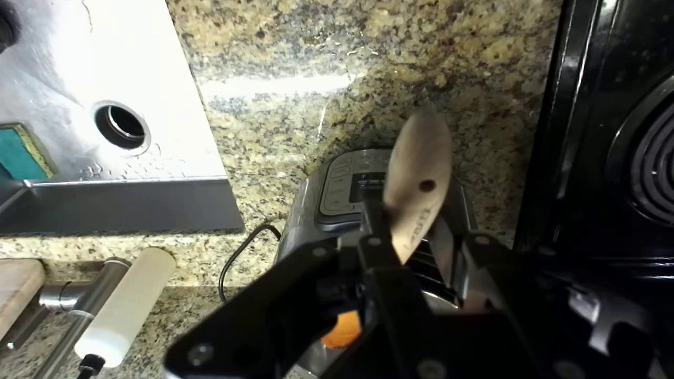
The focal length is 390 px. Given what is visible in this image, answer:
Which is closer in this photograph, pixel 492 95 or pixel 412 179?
pixel 412 179

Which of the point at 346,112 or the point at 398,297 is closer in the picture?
the point at 398,297

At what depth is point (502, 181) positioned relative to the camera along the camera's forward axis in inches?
19.55

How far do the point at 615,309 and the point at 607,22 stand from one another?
33.0 cm

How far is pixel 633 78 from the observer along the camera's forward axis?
353mm

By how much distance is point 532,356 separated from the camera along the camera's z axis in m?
0.074

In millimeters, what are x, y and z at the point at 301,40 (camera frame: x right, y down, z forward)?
(-41, -161, 414)

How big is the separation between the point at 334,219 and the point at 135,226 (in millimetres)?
469

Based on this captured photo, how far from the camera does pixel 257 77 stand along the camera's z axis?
17.51 inches

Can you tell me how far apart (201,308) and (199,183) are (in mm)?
232

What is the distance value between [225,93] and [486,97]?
30.2 cm

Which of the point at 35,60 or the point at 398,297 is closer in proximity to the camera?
the point at 398,297

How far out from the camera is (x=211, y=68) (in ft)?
1.454

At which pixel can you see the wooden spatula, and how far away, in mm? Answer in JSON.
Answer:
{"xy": [421, 163], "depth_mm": 142}

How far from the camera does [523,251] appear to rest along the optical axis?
54.5 cm

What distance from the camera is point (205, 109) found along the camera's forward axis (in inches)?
18.81

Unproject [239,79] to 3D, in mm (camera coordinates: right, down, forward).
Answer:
(-116, -129, 448)

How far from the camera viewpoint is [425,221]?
6.07 inches
